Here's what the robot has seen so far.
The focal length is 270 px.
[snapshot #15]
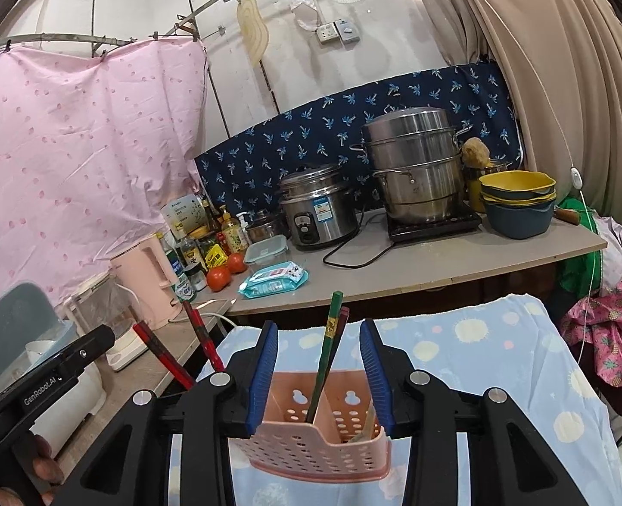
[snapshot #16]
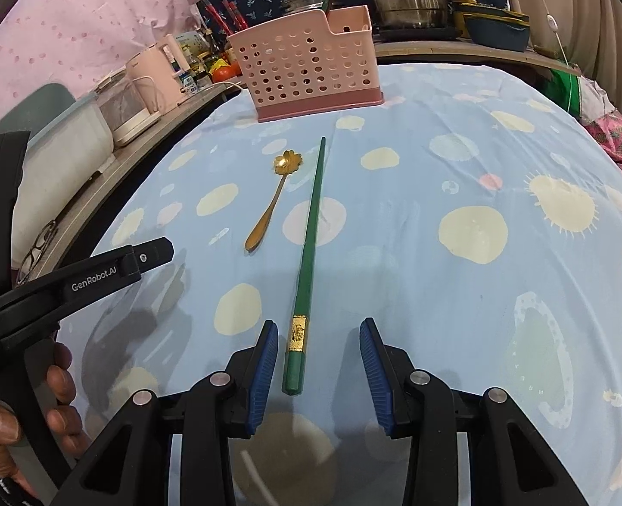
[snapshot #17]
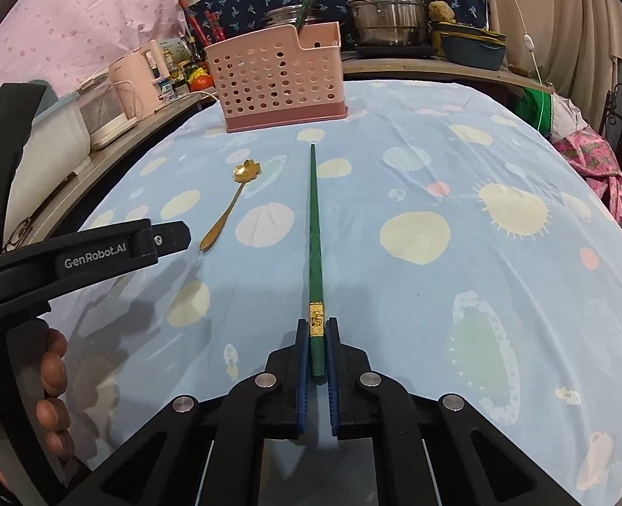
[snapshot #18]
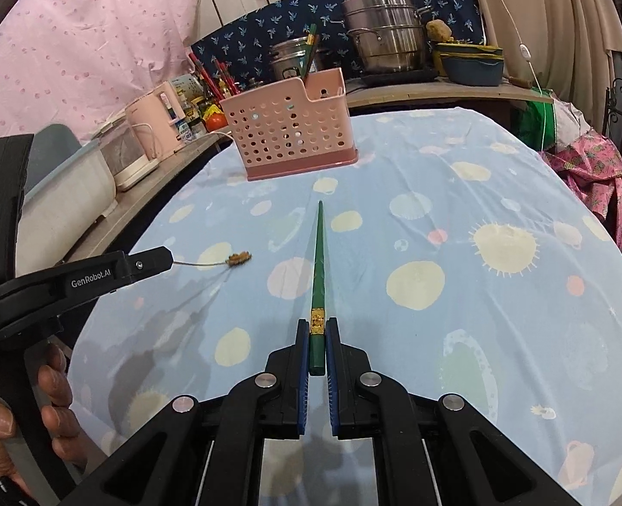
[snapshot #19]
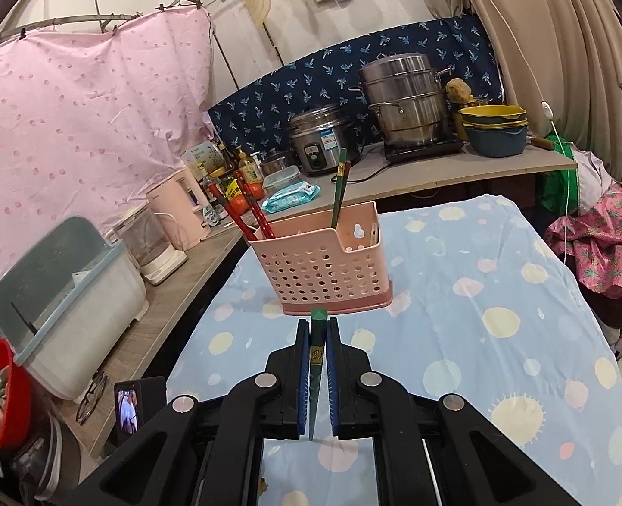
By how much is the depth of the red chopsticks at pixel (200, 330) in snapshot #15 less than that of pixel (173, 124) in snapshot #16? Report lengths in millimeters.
202
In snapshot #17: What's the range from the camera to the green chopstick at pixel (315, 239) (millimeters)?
170
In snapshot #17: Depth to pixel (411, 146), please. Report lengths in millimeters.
242
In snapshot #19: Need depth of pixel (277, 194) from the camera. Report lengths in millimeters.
896
